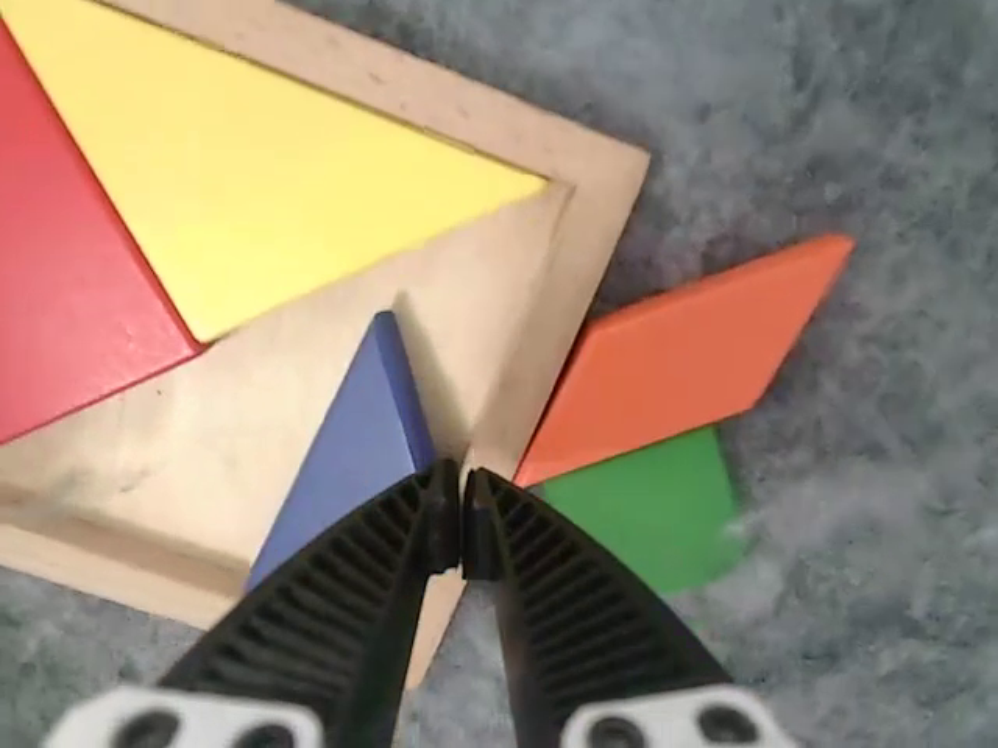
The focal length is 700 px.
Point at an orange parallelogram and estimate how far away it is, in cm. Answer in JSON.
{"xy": [683, 359], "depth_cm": 12.9}
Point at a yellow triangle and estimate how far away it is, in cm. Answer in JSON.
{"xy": [258, 187], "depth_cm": 11.9}
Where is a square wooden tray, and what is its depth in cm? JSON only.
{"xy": [141, 502], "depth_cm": 14.8}
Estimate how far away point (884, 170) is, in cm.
12.7
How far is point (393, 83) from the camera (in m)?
0.115
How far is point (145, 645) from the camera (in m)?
0.162
